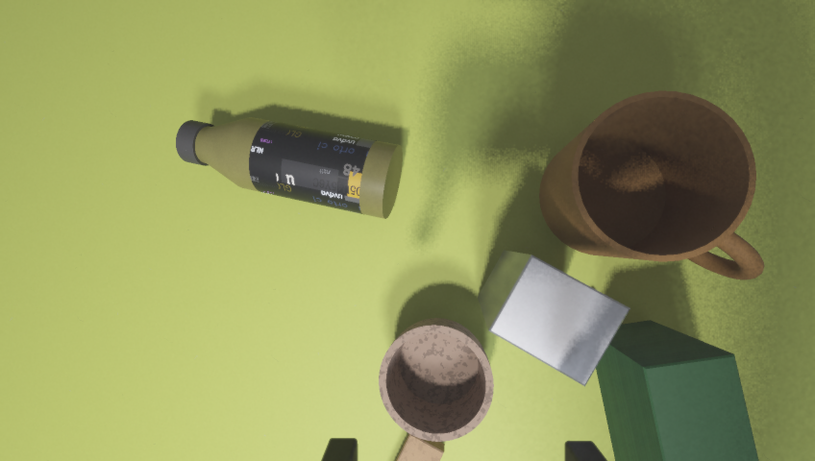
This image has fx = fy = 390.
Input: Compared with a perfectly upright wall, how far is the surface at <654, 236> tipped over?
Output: Approx. 1 degree
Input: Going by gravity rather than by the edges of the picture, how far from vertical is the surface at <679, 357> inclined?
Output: Approx. 1 degree
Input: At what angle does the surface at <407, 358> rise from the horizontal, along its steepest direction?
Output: Approx. 0 degrees
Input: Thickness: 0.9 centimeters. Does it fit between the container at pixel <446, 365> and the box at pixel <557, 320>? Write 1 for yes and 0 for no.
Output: 1
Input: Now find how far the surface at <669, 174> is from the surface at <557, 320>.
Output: Approx. 15.2 centimeters
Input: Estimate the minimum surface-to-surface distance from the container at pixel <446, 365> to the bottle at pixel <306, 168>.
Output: Approx. 7.1 centimeters
